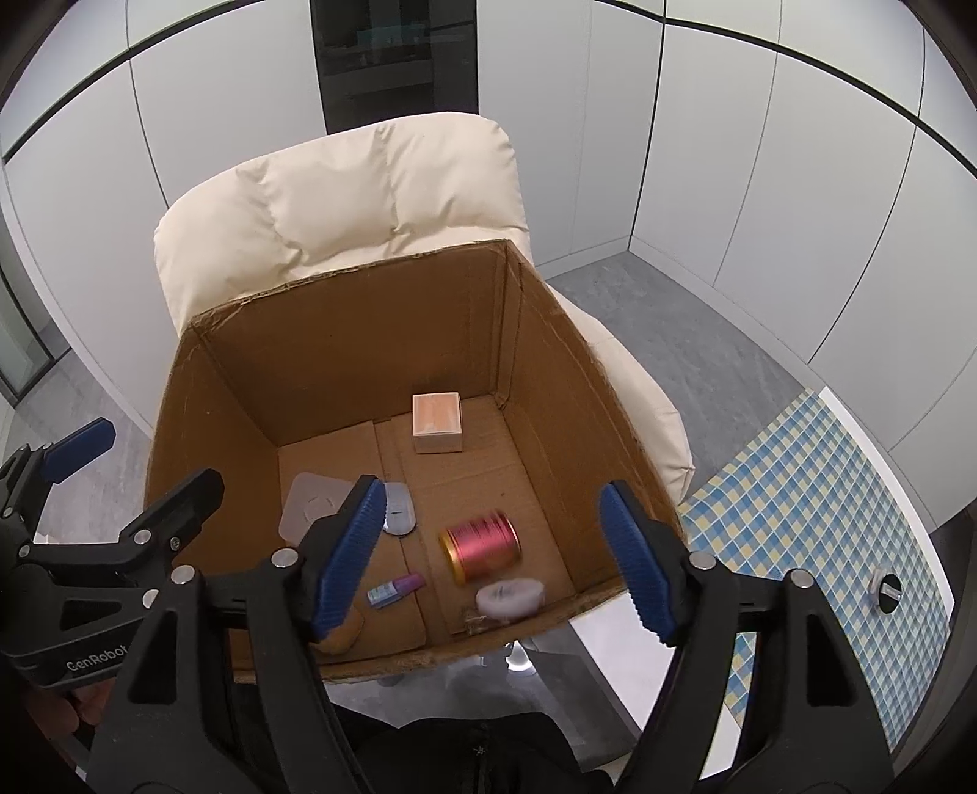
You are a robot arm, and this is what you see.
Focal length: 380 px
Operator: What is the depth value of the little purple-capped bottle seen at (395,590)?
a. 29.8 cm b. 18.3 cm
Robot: a.
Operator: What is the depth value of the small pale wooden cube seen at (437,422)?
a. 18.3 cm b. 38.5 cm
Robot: b.
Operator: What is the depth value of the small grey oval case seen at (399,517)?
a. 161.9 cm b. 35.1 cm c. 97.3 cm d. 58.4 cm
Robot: b.
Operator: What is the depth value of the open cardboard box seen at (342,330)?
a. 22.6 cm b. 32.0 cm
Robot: b.
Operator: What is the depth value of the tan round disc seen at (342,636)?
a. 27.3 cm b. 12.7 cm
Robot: a.
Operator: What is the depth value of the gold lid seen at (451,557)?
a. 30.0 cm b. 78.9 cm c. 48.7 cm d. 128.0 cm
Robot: a.
